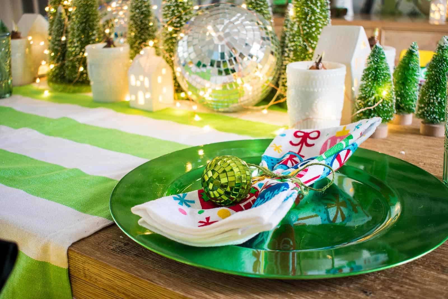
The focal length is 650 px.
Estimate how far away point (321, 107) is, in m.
0.865
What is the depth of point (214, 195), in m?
0.624
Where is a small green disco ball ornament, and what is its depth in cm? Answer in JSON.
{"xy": [226, 180], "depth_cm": 61.7}
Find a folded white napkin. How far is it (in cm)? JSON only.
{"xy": [262, 194], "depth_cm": 60.9}
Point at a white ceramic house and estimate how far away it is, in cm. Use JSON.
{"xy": [347, 55], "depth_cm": 93.4}
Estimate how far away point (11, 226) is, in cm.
65.0
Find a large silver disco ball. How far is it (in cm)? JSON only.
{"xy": [227, 58], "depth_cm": 97.1}
